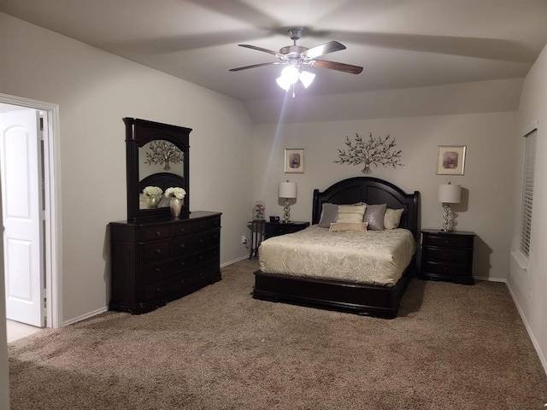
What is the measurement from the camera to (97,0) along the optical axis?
111 inches

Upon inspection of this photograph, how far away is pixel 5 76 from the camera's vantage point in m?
3.15

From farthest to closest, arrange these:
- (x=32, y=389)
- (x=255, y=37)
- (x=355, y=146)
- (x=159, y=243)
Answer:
(x=355, y=146)
(x=159, y=243)
(x=255, y=37)
(x=32, y=389)

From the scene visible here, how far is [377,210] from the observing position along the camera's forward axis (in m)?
5.72

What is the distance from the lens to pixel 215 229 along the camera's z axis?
5.25 metres

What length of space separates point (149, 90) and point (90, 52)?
84cm

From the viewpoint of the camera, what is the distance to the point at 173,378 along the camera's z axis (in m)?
2.78

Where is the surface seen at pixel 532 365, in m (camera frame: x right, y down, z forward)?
(1.97, 1.22, 3.01)

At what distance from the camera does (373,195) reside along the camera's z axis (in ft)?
20.2

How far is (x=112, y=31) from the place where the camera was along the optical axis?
3.44 meters

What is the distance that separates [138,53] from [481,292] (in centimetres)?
488

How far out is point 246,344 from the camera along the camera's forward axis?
11.0ft

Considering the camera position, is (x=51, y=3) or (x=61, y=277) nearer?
(x=51, y=3)

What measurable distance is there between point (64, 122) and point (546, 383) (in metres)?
4.40

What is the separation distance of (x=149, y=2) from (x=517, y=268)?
15.0ft

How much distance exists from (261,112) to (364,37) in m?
3.34

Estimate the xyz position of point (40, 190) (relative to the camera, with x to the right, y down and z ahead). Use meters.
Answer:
(-2.13, -0.14, 3.63)

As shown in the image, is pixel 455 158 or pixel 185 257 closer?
pixel 185 257

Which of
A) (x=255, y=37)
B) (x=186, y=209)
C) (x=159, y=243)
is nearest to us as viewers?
(x=255, y=37)

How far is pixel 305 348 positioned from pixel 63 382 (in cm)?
180

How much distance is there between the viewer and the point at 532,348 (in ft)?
10.8

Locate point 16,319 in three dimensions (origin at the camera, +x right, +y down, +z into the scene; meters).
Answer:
(-2.52, 1.13, 3.88)

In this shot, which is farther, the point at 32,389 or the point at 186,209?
the point at 186,209
